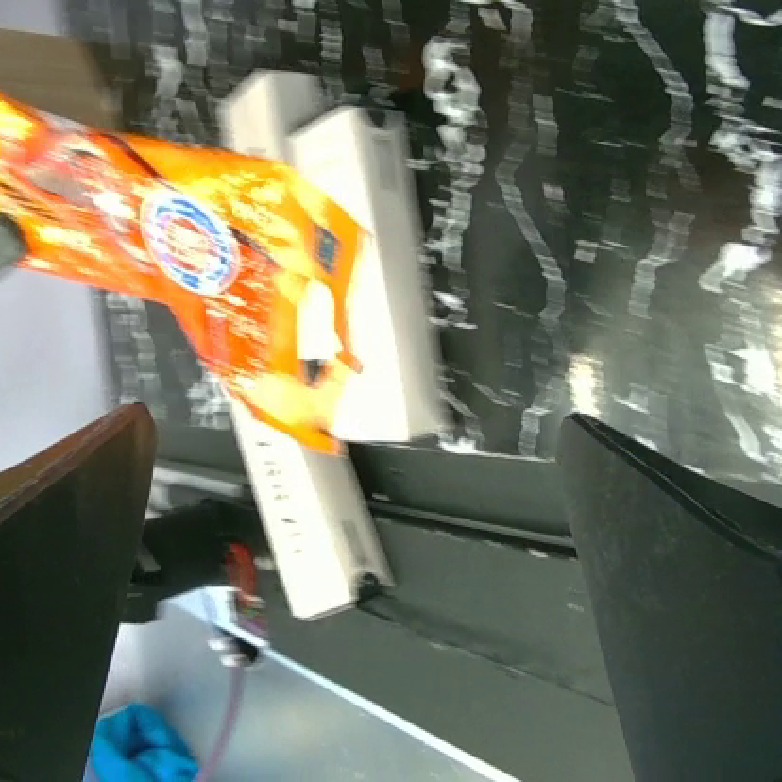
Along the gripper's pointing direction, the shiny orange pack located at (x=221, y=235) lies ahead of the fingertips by 4.5 centimeters.
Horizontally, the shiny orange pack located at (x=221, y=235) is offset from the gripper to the left.
